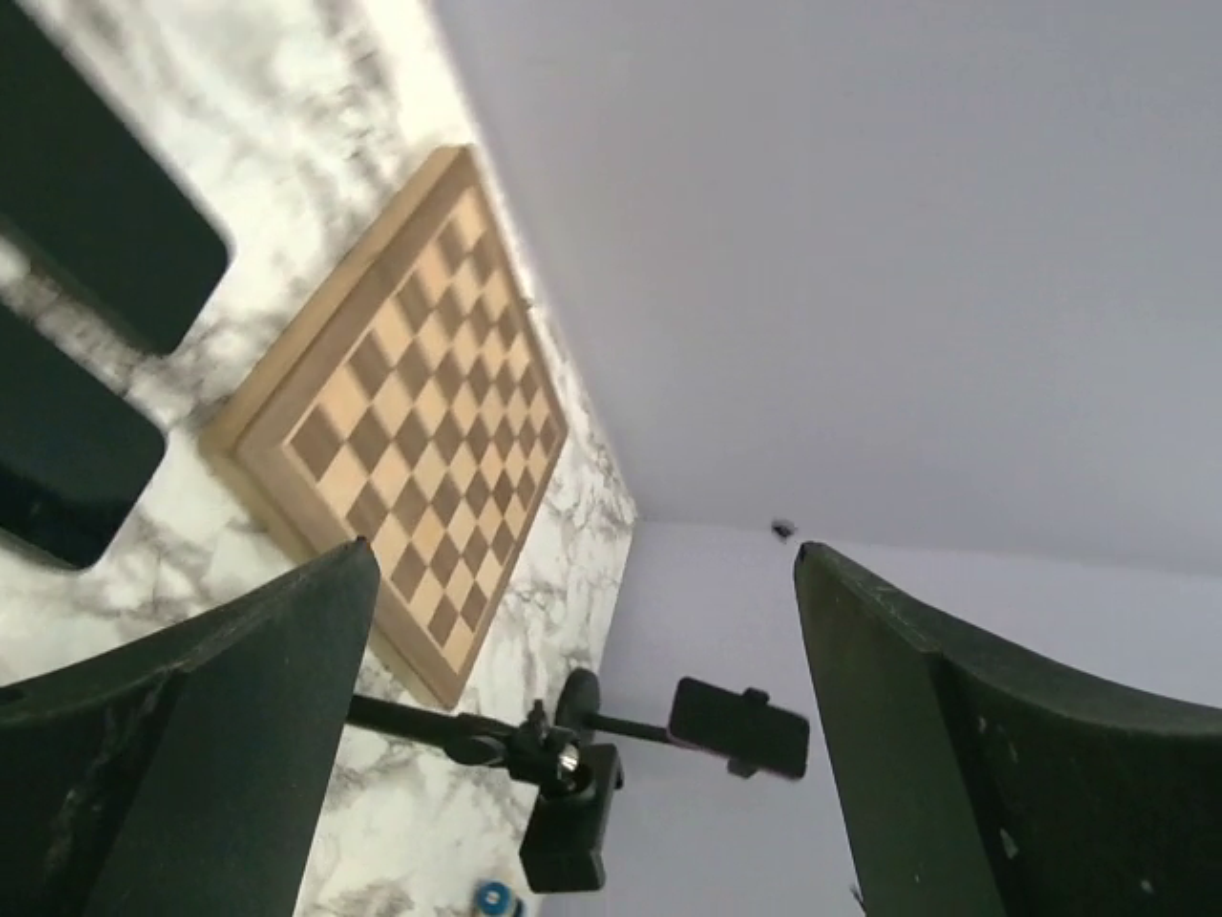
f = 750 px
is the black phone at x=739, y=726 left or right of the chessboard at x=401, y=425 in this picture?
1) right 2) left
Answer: 1
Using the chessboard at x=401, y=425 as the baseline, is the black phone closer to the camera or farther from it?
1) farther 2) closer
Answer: 1
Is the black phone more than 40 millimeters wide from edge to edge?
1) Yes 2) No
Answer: 1
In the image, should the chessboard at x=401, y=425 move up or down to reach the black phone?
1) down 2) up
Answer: 1
